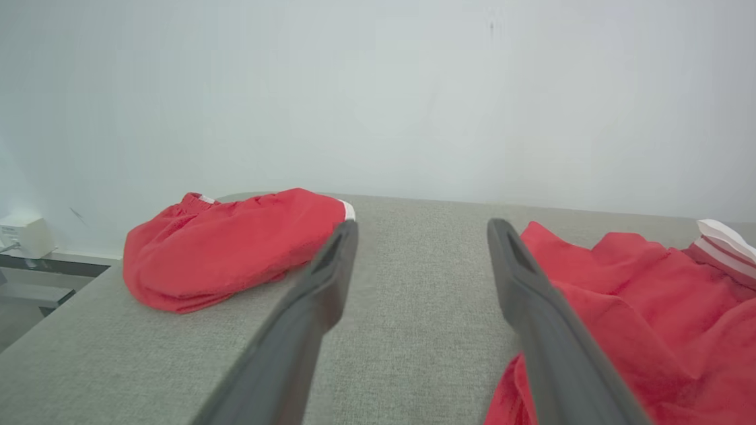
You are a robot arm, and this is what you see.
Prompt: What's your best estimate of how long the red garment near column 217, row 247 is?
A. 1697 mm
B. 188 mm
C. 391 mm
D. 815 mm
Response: B

